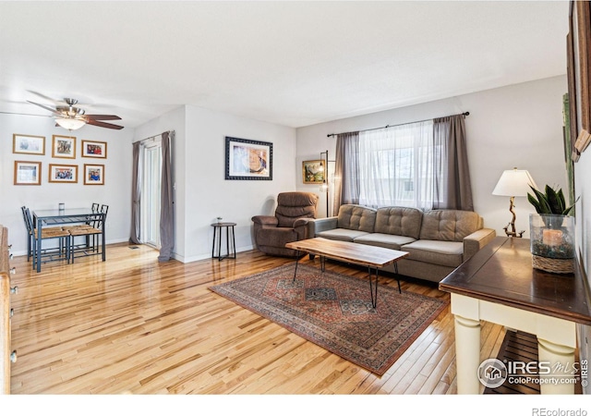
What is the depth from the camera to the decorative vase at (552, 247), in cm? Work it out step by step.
Opposite edges: (552, 214), (552, 273)
Physical span across the view ≈ 27.9 cm
Apparent span = 273 - 214 = 59 px
Focal length ≈ 280 px
Depth = focal length × physical span / apparent span = 280 × 27.9 / 59 = 132.4 cm
